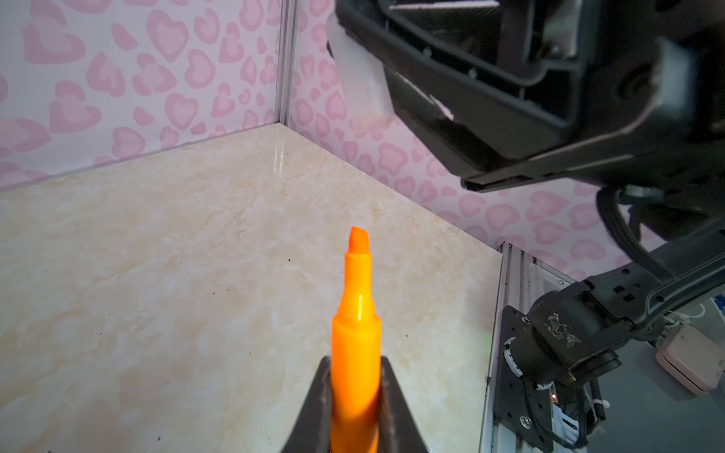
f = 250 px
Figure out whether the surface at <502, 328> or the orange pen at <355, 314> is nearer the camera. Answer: the orange pen at <355, 314>
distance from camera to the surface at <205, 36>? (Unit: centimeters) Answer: 53.2 cm
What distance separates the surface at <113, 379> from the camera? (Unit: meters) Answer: 0.254 m
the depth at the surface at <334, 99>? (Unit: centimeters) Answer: 71.4 cm
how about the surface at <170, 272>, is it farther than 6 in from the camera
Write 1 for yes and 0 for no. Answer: 1
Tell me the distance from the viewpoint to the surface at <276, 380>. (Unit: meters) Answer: 0.291 m
